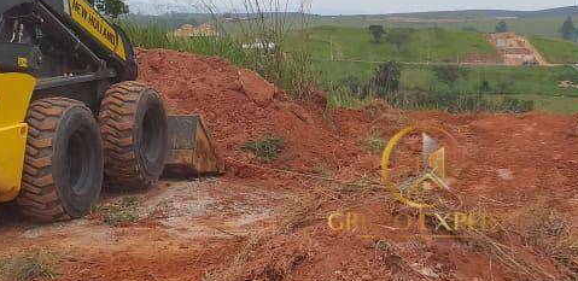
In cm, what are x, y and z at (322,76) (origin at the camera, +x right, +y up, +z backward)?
(43, 81, -1141)

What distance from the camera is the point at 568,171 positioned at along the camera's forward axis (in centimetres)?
751

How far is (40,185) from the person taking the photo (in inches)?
222

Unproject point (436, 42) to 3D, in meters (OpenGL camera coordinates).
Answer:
(2.55, 1.70, -15.50)

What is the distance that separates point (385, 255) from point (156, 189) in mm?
3915

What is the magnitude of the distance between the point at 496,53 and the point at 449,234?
1055cm

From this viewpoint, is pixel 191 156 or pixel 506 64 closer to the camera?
pixel 191 156

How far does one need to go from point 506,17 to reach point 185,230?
17964mm

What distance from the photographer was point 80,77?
6767mm

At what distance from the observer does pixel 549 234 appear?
180 inches

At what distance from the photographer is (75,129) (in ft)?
19.7

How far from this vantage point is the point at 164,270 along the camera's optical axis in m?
4.96

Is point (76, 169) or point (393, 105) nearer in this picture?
point (76, 169)

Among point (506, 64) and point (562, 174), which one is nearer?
point (562, 174)

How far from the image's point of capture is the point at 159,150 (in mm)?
7269

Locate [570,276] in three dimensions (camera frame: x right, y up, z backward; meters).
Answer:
(1.25, -0.61, -3.92)

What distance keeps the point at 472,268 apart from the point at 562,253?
81cm

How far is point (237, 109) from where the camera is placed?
362 inches

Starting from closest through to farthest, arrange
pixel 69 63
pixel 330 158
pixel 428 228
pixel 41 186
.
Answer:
pixel 428 228 → pixel 41 186 → pixel 69 63 → pixel 330 158

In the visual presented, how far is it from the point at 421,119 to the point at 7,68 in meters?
6.40

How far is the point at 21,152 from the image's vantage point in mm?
5530

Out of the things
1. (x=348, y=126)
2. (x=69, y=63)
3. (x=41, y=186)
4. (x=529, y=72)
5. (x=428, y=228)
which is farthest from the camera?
(x=529, y=72)

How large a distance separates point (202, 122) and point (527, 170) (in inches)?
111
